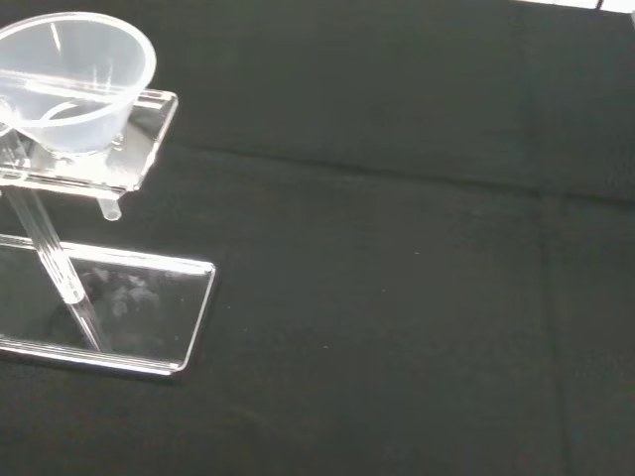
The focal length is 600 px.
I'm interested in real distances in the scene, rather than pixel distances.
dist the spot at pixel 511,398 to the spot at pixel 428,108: 32.3 cm
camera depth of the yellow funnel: not in this picture
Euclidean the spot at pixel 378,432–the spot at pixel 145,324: 19.0 cm
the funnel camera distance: 32.8 cm
